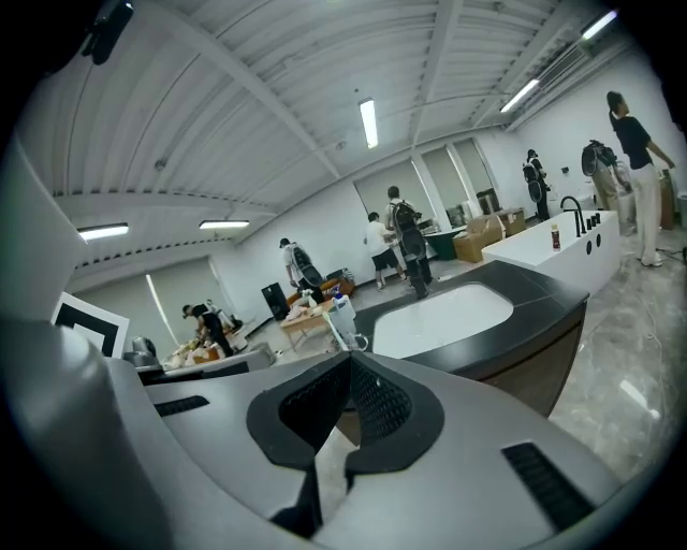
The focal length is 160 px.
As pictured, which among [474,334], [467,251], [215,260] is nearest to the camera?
[474,334]

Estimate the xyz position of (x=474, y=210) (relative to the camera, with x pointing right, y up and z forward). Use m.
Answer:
(2.976, 1.554, 3.259)

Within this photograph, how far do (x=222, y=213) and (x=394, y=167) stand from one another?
3.98 metres

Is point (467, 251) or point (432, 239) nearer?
point (467, 251)

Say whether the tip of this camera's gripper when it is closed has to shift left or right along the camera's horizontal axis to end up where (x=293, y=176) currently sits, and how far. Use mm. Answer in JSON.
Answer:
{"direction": "left", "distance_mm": 1175}

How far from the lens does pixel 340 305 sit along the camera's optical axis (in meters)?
0.63

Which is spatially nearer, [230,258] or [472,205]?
[472,205]

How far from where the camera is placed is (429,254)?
11.485ft

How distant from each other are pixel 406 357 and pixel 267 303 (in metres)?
4.75

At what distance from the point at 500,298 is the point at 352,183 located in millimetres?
3967

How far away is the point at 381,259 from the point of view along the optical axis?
10.119 ft

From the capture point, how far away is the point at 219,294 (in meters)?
3.61

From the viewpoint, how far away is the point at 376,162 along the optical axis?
342.3 centimetres

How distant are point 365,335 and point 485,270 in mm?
573

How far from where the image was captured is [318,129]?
1.86 meters

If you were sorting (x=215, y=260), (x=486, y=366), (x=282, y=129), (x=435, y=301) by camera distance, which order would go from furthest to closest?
(x=215, y=260), (x=282, y=129), (x=435, y=301), (x=486, y=366)

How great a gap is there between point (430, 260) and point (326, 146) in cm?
321.8

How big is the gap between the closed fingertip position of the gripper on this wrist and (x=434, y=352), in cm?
33.5

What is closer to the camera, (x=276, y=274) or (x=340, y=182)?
(x=340, y=182)

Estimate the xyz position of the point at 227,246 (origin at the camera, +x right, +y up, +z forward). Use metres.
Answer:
(-3.683, 0.800, 4.041)

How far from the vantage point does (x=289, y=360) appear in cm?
201.0

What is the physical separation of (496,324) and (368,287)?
348.0 centimetres

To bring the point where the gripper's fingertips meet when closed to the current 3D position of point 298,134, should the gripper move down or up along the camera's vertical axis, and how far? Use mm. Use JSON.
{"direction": "up", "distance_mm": 1815}

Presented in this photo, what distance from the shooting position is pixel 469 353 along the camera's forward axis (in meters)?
0.28

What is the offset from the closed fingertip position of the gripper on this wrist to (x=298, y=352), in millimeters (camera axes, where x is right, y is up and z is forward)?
(-763, -1083, 2029)

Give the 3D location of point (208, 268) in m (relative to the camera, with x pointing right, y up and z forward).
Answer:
(-3.841, 0.154, 3.506)

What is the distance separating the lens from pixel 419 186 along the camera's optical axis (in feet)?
11.32
